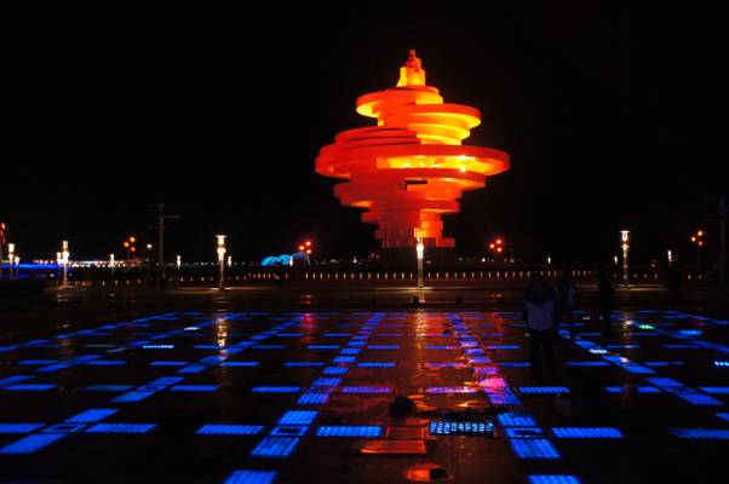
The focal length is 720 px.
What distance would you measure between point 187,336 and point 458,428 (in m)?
12.5

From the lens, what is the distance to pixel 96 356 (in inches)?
613

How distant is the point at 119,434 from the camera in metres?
8.36

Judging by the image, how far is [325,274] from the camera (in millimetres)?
69000

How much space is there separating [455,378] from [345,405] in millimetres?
2996

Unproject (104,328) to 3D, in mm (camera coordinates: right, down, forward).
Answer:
(-8099, 2700, 22375)

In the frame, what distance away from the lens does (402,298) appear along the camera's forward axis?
34844 millimetres

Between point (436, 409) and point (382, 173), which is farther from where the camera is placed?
point (382, 173)

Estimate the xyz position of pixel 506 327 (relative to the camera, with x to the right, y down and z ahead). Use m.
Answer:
(4.25, 2.55, 21.44)

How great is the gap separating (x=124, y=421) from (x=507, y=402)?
520 centimetres

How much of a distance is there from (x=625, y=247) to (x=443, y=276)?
17.2 metres

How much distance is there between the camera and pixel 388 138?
6378 cm

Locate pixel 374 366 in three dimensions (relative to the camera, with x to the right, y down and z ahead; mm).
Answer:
(199, 2400, 13875)

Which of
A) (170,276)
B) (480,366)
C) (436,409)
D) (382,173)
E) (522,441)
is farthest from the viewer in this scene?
(170,276)

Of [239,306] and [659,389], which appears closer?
[659,389]

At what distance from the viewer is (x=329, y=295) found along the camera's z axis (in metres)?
37.8

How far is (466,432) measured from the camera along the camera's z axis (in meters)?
8.34

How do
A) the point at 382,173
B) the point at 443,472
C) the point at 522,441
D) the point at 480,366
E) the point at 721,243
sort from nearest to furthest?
the point at 443,472
the point at 522,441
the point at 480,366
the point at 721,243
the point at 382,173

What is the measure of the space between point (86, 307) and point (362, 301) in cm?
1153

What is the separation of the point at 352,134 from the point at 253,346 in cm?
5094

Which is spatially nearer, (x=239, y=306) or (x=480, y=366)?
(x=480, y=366)

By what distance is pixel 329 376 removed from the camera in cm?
1259

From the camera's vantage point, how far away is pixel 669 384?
11484 mm
